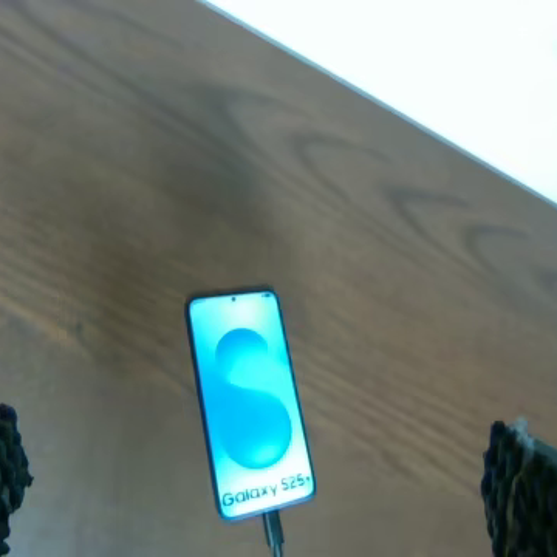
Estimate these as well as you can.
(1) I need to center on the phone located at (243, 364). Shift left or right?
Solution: left
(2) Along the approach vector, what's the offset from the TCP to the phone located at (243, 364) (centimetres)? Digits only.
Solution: 23.7
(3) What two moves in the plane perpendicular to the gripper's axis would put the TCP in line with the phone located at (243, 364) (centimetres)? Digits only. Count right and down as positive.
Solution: (-1.2, 15.0)
